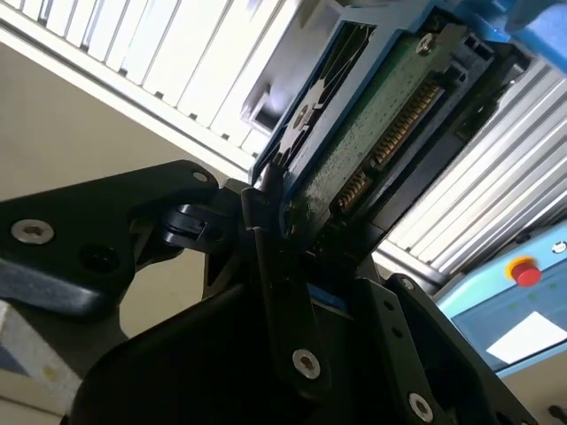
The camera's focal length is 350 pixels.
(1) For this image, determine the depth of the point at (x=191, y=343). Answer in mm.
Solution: 68 mm
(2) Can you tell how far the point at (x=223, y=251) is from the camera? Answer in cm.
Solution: 11.3 cm
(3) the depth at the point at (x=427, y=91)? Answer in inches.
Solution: 3.6 in
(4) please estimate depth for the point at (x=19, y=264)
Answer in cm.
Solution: 6.0 cm
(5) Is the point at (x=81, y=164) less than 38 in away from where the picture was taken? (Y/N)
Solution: N
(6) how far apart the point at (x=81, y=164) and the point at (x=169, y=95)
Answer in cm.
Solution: 113.5 cm
